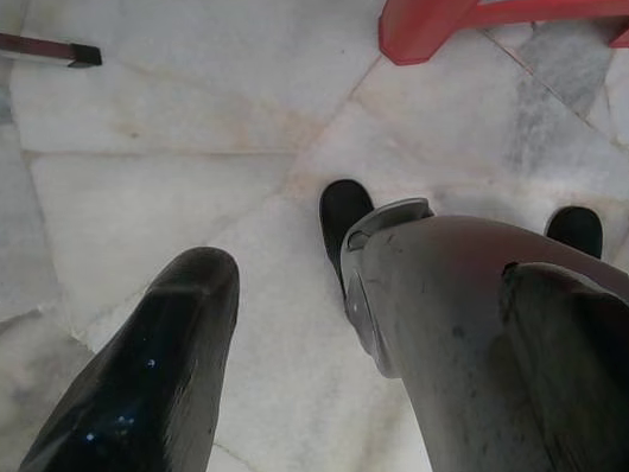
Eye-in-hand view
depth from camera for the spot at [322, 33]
About 23.8 in
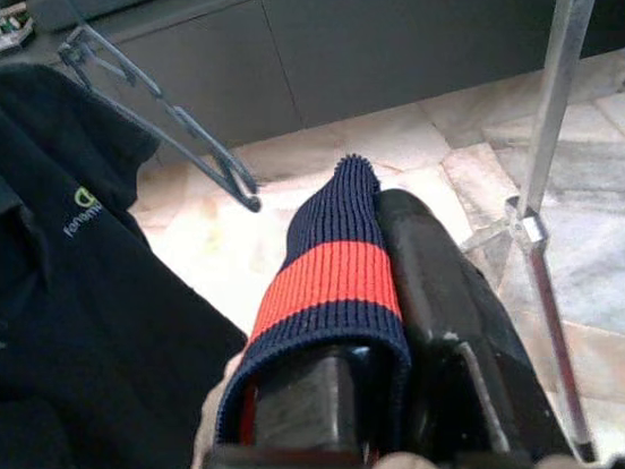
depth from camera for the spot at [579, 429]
About 26.4 in
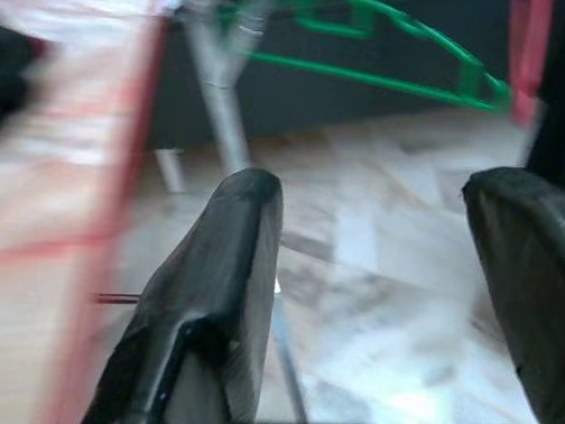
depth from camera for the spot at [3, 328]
About 5.9 in
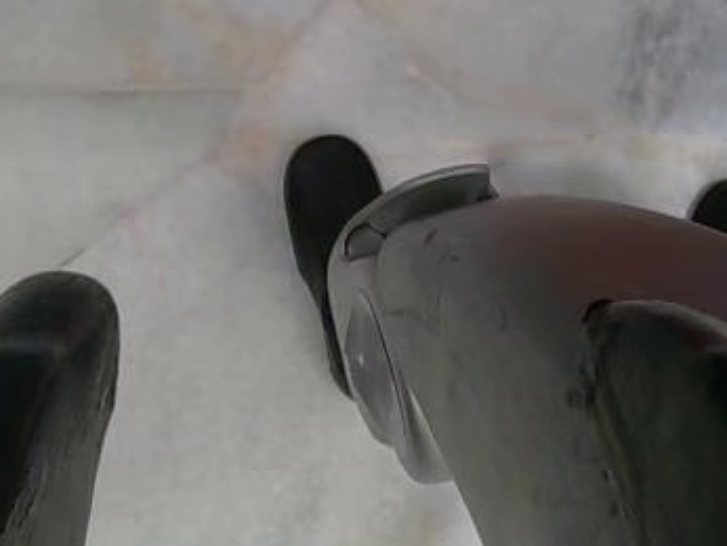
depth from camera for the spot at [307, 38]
About 23.9 in
